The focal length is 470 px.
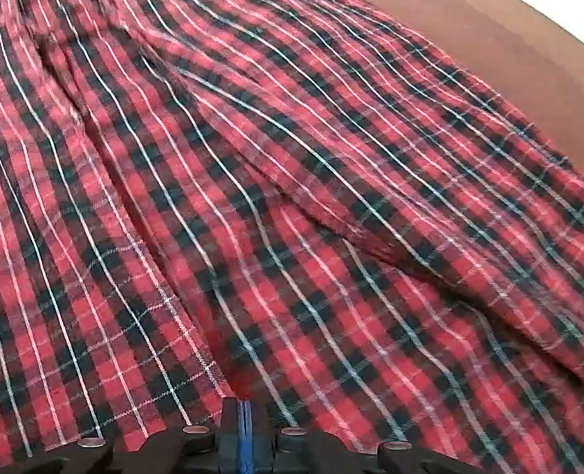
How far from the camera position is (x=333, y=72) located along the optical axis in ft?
0.949

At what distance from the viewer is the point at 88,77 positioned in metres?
0.271

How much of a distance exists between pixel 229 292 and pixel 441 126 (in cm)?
16.8

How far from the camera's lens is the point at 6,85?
26.3cm

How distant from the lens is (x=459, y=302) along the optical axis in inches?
8.23

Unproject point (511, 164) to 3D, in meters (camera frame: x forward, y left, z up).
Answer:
(0.266, -0.133, 0.046)

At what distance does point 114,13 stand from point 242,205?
20.9 centimetres

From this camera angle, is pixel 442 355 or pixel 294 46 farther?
pixel 294 46

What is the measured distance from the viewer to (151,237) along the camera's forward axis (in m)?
0.210

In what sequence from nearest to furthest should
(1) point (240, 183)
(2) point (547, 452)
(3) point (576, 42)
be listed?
(2) point (547, 452), (1) point (240, 183), (3) point (576, 42)

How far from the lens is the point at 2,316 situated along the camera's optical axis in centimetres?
17.8

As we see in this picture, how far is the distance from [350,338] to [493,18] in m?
0.360

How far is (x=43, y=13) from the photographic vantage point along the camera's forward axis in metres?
0.319

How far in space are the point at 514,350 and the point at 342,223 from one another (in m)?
0.099

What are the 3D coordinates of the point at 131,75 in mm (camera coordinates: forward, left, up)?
(273, 96, 103)

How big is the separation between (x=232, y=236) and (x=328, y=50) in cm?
16.0

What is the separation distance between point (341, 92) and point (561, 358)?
0.627ft

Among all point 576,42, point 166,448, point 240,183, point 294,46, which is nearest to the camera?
point 166,448

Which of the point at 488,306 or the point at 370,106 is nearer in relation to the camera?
the point at 488,306

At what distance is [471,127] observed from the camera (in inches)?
10.99

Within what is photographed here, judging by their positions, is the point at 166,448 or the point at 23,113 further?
the point at 23,113

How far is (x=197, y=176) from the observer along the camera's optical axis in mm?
232

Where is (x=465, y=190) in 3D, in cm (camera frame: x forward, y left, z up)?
(24.9, -9.5, 2.7)
